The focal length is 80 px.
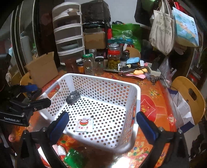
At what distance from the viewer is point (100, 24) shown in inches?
27.43

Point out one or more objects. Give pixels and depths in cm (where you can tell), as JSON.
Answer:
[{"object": "green packet", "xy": [73, 157]}, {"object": "white perforated basket", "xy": [137, 98], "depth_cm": 20.0}]

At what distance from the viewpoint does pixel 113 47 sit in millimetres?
495

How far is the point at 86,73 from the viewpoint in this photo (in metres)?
0.515

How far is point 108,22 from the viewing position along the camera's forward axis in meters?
0.784

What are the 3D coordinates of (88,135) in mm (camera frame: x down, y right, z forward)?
(157, -46, 233)

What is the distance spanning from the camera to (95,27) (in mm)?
699

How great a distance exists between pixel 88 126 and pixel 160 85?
1.612 feet

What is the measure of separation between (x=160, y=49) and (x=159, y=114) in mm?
569

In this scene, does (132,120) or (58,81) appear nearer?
(132,120)

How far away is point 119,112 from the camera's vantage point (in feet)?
0.977

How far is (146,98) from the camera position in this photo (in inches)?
14.00

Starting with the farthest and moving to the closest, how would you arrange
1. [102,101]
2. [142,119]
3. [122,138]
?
1. [102,101]
2. [122,138]
3. [142,119]

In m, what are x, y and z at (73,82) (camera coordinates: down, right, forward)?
(-0.029, -0.131, 0.345)

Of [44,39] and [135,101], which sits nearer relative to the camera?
[135,101]

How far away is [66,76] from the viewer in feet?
1.053

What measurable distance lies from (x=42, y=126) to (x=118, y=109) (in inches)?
13.92

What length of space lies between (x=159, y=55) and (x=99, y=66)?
69.9cm
